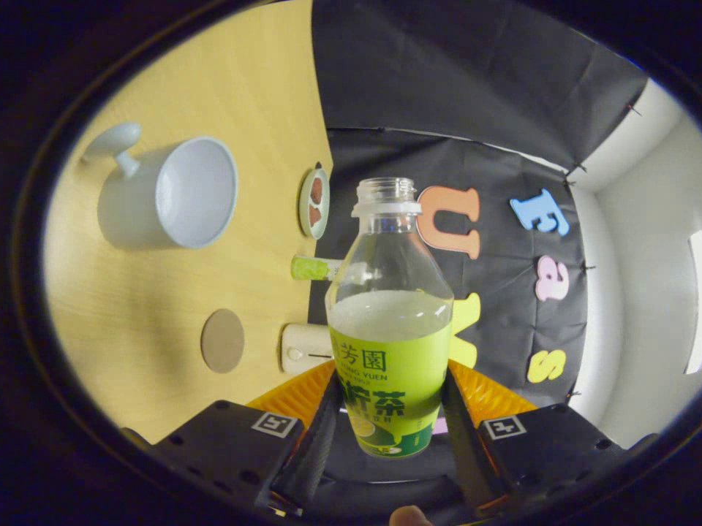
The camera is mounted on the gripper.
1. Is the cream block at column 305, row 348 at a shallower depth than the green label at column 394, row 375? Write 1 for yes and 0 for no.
0
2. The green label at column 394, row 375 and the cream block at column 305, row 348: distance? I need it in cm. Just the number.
42.4
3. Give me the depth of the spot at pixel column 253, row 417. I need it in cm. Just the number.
6.6
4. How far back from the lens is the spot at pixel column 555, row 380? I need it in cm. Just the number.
67.7
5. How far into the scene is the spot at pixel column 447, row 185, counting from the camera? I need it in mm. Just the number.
839
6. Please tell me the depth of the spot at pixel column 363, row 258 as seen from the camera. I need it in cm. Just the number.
10.4
